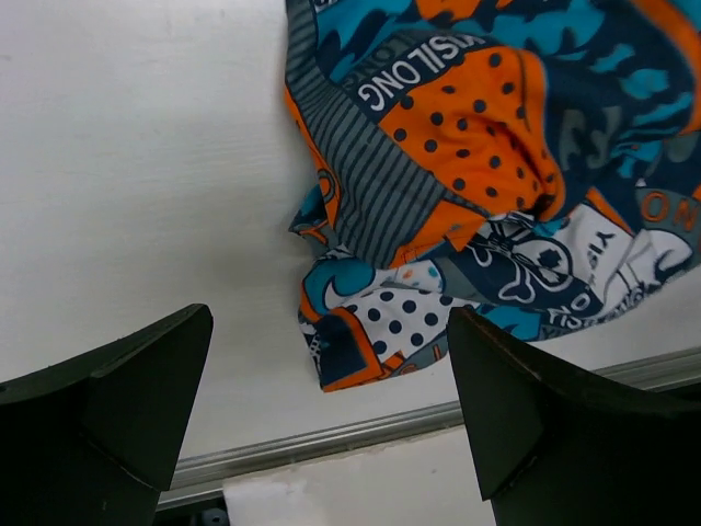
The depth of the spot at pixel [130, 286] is twenty-eight centimetres.
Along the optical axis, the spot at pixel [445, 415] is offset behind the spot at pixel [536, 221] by thirteen centimetres.
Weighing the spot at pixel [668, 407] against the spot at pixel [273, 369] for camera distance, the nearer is the spot at pixel [668, 407].
